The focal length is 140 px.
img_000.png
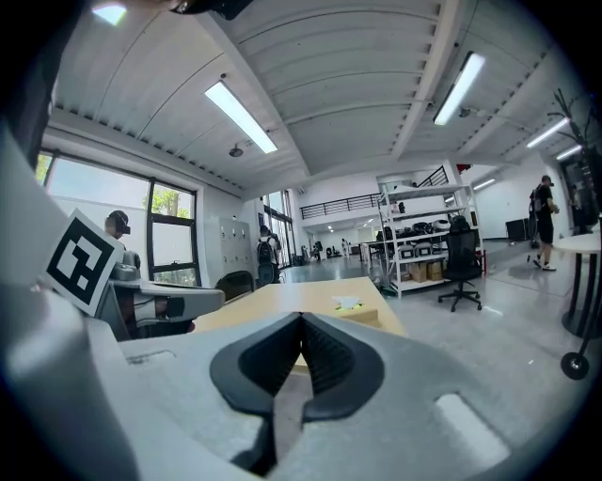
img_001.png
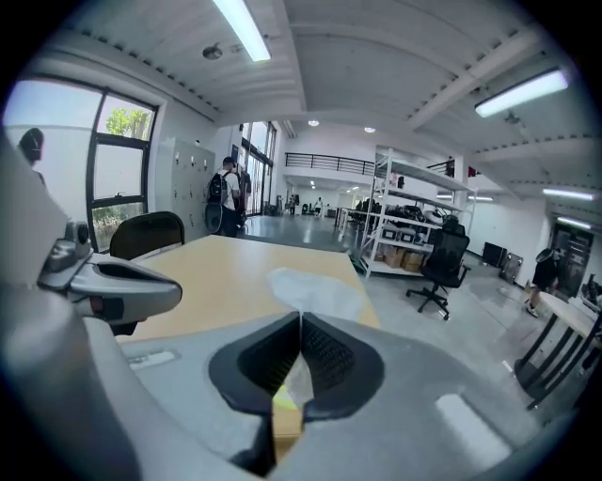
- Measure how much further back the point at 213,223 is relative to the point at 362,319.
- 1.78 m.
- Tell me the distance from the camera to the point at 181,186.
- 1.52 m.
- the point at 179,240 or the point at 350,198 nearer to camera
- The point at 179,240.
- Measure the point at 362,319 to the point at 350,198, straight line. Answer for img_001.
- 5.21 m.
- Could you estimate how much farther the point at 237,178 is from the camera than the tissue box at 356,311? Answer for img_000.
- 2.43 m.
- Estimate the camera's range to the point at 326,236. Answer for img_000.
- 5.59 m.
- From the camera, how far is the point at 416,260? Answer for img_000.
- 2.03 m.
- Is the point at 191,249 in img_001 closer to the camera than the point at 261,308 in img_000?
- Yes.
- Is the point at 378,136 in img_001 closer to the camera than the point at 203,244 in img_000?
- No.
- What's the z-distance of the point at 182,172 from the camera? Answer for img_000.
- 1.87 m.
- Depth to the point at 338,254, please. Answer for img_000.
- 5.45 m.
